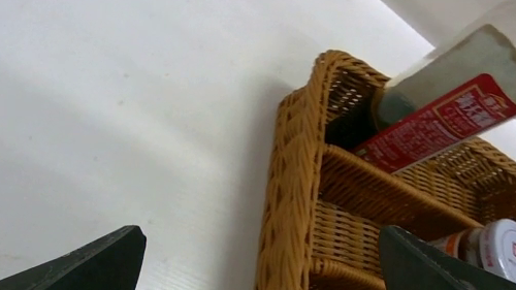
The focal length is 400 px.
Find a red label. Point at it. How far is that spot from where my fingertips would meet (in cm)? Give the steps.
Where the fingertips would meet: pixel (259, 235), depth ≈ 14.9 cm
Red label: pixel (476, 106), depth ≈ 23.5 cm
Ahead = object depth - fingertip depth = 23.5 - 14.9 = 8.6 cm
Right of the fingertips ≈ 12.5 cm
Down from the fingertips ≈ -6.6 cm
Total distance = √(ahead² + right² + down²) = √(8.6² + 12.5² + (-6.6)²) = 16.5 cm
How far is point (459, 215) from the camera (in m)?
0.330
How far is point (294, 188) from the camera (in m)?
0.260
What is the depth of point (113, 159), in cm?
26.0
